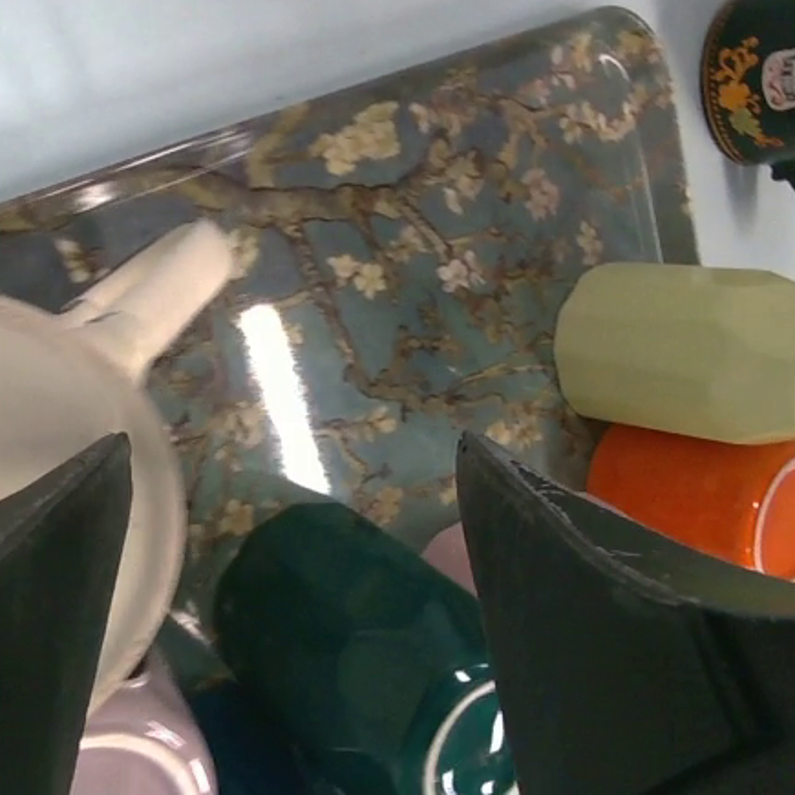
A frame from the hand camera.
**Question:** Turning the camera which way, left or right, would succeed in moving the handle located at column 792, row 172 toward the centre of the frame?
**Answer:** right

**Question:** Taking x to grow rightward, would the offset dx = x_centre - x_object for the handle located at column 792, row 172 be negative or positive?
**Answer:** negative

